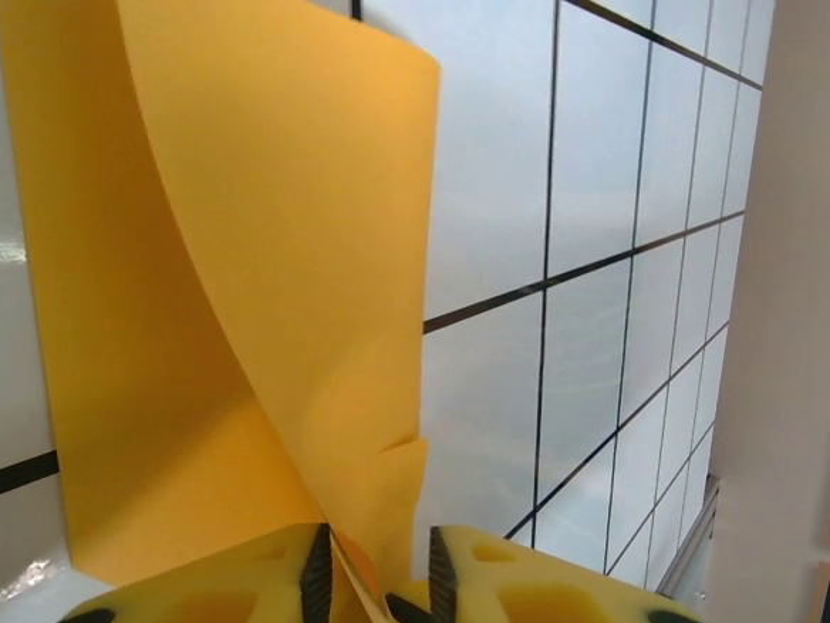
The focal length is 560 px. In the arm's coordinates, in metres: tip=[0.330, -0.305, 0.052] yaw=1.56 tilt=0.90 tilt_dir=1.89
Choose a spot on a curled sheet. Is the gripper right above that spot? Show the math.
Curled sheet: at (225, 155)
Spot straight below the gripper: (234, 480)
Offset right in the picture ≈ 0.000 m
Offset up in the picture ≈ 0.065 m
Picture right, in the arm's axes = (cos(yaw), sin(yaw)) = (cos(1.56), sin(1.56)) = (0.011, 1.000)
Picture up, in the arm's axes = (-sin(yaw), cos(yaw)) = (-1.000, 0.011)
Move = offset right * picture right + offset up * picture up = 0.000 * (0.011, 1.000) + 0.065 * (-1.000, 0.011) = (-0.065, 0.001) m
Target = tip + move = (0.330, -0.305) + (-0.065, 0.001) = (0.265, -0.304) m
Distance to move = sqrt((-0.065)^2 + 0.001^2) = 0.065 m
Lined up (within 0.02 m)? 0.065 >= 0.02, so no
